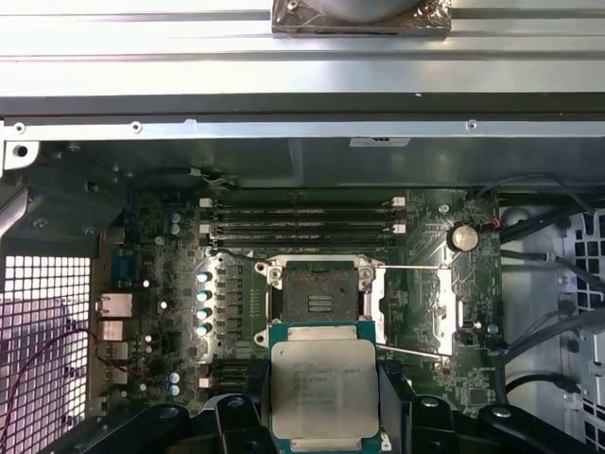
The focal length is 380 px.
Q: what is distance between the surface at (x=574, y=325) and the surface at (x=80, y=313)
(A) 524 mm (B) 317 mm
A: (B) 317 mm
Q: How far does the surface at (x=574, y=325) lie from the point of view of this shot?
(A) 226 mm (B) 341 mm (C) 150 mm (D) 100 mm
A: (A) 226 mm
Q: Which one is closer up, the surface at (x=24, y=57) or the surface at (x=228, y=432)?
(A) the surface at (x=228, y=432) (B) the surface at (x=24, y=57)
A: (A) the surface at (x=228, y=432)
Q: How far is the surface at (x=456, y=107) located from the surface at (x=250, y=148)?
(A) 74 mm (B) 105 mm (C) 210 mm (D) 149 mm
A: (B) 105 mm
